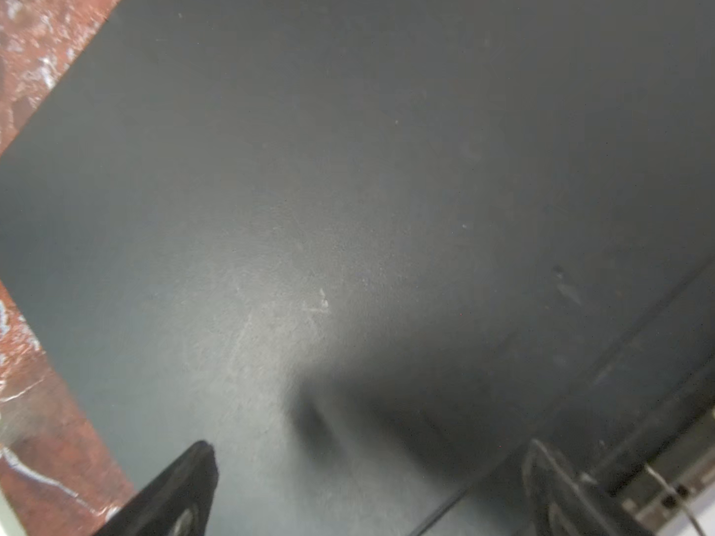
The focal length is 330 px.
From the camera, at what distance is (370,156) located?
12.3cm

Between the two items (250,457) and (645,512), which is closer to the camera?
(645,512)

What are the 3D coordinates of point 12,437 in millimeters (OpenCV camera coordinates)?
(-157, 72, 157)

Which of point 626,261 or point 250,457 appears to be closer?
point 626,261

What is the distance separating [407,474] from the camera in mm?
115

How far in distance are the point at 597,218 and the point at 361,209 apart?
0.255 feet

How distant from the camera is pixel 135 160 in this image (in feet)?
0.479

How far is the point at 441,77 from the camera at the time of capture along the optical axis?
0.118 meters

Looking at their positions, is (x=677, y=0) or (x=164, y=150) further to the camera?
(x=164, y=150)

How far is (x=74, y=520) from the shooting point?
0.147 m

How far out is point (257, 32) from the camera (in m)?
0.135

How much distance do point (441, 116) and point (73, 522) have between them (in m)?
0.217

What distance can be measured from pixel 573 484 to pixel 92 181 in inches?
7.85

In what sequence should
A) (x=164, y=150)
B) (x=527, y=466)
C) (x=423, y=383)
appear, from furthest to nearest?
(x=164, y=150) → (x=423, y=383) → (x=527, y=466)

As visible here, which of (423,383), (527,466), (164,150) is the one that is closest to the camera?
(527,466)

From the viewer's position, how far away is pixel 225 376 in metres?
0.133

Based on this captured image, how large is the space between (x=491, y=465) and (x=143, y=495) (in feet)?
0.324

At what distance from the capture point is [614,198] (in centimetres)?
10.4

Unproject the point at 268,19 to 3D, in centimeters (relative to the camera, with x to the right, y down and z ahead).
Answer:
(-3.5, -9.3, 13.4)

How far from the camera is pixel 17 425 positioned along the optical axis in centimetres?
15.7

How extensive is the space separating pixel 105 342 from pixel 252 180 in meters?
0.091

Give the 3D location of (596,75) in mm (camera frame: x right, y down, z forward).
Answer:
(78, -59, 107)

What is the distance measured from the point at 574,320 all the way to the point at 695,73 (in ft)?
0.263
